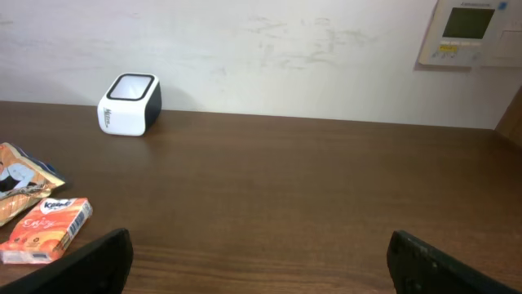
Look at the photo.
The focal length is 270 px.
The gripper's remaining advance to be level with the orange box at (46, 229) is 5.3 inches.
Compared with the jaws, the orange box is off to the left.
